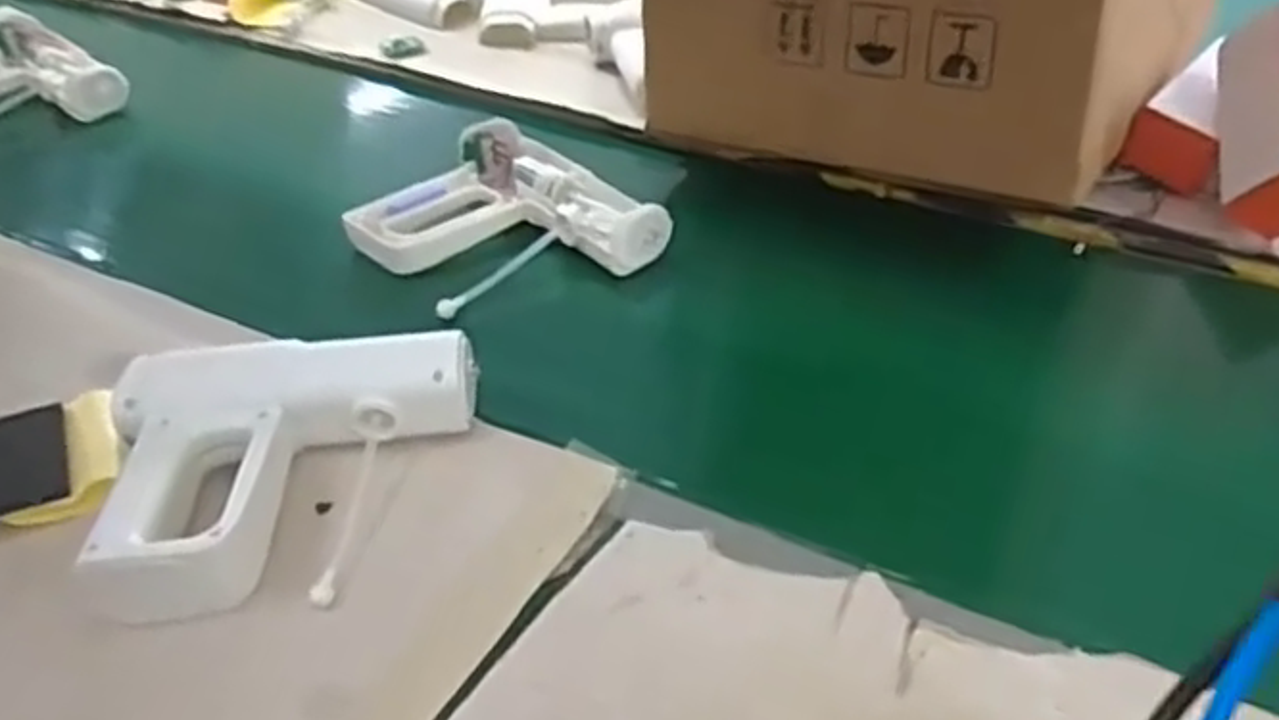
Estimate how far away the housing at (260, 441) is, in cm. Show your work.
Edge pixels: (85, 597), (461, 333)
Physical size ≈ 27.2 cm
Apparent size = √((461 − 85)² + (597 − 333)²) = 459 px
Focal length ≈ 1180 px
Depth = focal length × physical size / apparent size = 1180 × 27.2 / 459 = 69.9 cm
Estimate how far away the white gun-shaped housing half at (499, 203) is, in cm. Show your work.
Edge pixels: (388, 272), (661, 205)
Physical size ≈ 22.8 cm
Apparent size = √((661 − 388)² + (272 − 205)²) = 281 px
Depth = focal length × physical size / apparent size = 1180 × 22.8 / 281 = 95.7 cm
